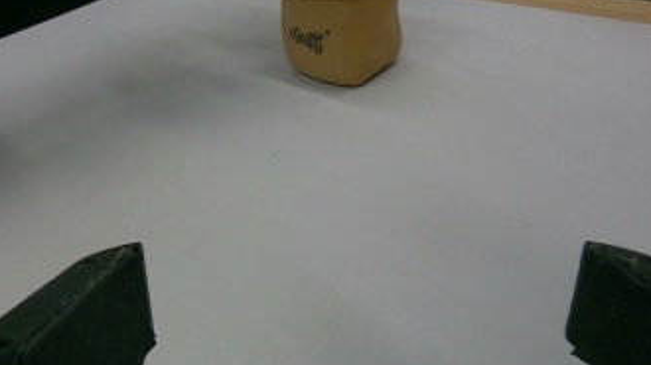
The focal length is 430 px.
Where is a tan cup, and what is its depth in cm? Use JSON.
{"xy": [342, 26], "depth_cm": 26.5}
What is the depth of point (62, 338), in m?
0.06
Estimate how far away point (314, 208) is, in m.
0.21
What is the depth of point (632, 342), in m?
0.07
